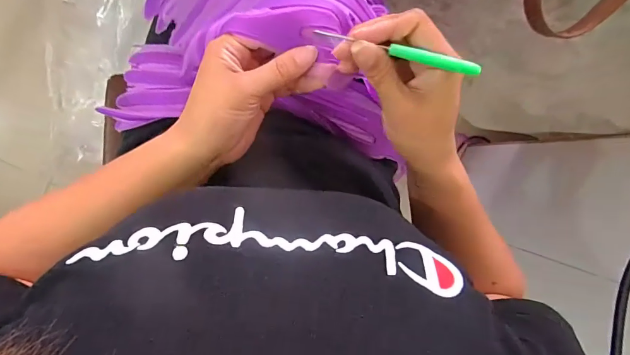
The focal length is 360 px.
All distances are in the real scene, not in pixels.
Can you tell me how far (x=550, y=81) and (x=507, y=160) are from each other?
37.0 cm

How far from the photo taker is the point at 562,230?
71.3 cm

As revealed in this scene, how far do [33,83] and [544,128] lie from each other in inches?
67.92

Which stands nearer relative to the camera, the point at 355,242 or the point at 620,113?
the point at 355,242

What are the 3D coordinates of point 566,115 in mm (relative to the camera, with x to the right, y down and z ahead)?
(455, -111, 651)

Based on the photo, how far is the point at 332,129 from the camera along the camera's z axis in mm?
398

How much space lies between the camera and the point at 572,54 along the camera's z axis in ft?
1.660

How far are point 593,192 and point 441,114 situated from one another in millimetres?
570

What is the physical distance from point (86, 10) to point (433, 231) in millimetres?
771

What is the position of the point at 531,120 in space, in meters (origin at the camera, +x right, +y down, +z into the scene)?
(0.429, -0.112, 0.713)

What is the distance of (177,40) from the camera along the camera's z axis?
40.7cm

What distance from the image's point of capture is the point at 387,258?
223mm

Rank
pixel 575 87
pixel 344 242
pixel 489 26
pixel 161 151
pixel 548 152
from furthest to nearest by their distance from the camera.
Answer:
pixel 548 152
pixel 575 87
pixel 489 26
pixel 161 151
pixel 344 242

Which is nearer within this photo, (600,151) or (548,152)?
(600,151)

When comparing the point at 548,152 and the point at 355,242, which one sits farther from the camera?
the point at 548,152

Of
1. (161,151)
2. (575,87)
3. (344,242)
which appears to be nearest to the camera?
(344,242)

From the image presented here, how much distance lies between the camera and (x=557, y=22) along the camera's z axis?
0.460m

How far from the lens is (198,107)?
265 millimetres

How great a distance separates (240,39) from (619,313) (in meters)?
0.311

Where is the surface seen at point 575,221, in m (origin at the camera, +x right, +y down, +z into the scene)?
(0.495, 0.083, 0.684)

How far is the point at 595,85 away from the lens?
0.550m

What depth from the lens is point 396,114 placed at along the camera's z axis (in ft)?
0.881

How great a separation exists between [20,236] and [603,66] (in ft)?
2.296
